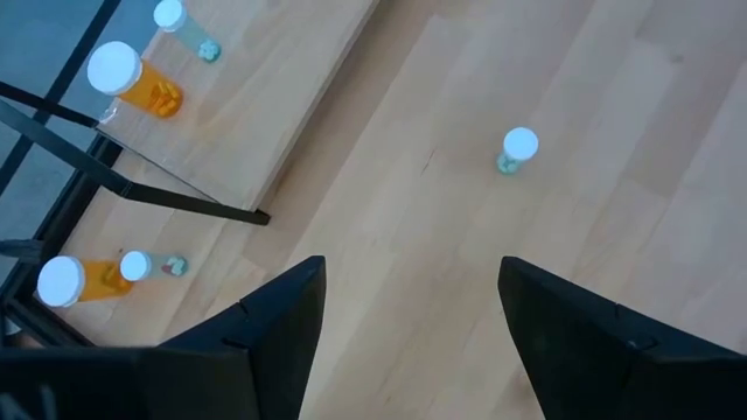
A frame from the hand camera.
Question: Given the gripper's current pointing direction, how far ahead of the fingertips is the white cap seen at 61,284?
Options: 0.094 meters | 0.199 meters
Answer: 0.199 meters

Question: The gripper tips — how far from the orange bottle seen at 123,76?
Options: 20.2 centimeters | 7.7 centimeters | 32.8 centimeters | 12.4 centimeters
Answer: 32.8 centimeters

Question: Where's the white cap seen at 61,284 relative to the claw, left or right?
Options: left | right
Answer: left

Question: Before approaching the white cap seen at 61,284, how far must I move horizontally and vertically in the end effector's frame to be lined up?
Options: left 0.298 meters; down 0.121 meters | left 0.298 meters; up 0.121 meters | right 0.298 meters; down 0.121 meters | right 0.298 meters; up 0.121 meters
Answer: left 0.298 meters; down 0.121 meters

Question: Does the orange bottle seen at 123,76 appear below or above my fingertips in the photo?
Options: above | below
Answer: above

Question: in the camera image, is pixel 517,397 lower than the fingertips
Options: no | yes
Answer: yes

